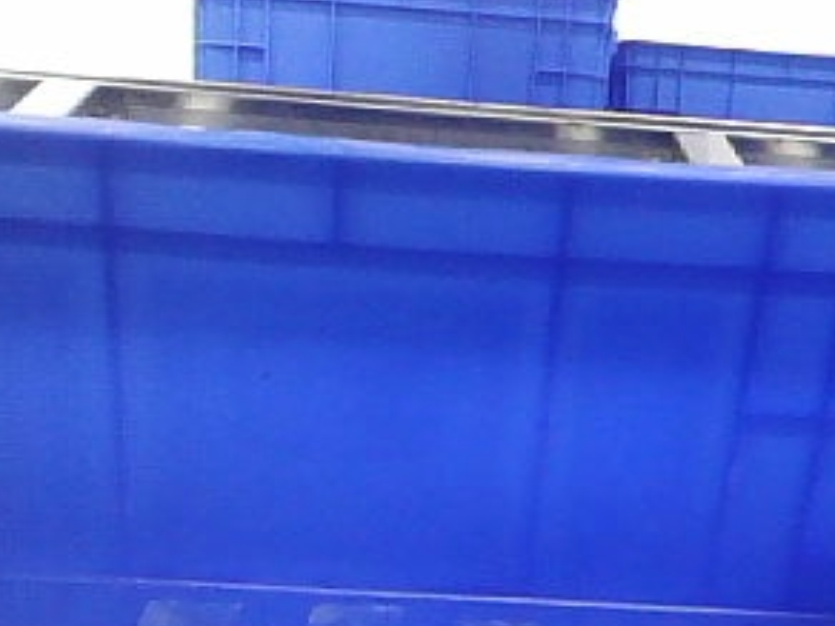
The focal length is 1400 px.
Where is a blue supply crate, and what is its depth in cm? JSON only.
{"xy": [278, 27], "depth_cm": 143.3}
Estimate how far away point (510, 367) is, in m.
0.45
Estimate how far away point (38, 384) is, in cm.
44.9
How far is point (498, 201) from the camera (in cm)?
42.7
